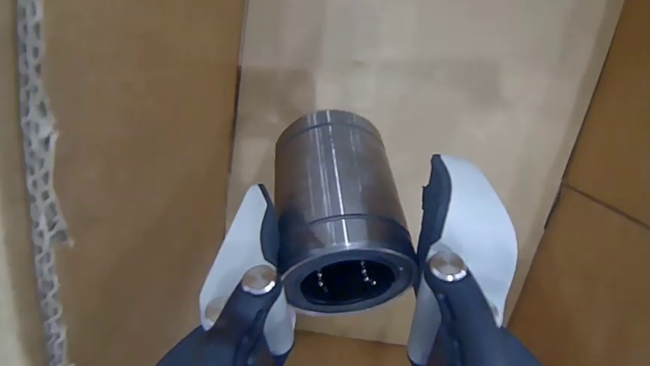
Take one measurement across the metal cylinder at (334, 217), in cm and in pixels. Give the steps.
True size ≈ 7.6 cm
Edge pixels: (308, 115), (359, 311)
Size in the image = √((359 - 308)² + (311 - 115)²) = 203 px
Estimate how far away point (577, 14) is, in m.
0.205
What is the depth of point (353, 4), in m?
0.201
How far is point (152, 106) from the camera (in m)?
0.120
